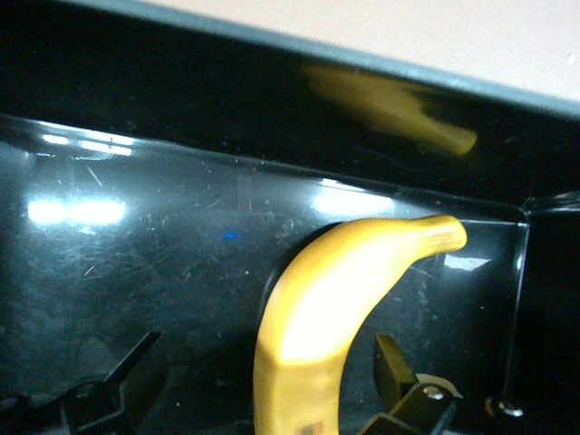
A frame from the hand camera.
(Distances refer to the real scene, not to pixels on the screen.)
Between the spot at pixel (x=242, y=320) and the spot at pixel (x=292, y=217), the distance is 5.6 cm.
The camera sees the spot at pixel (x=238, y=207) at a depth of 17.0 cm.
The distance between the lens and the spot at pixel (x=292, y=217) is 17.3 cm.
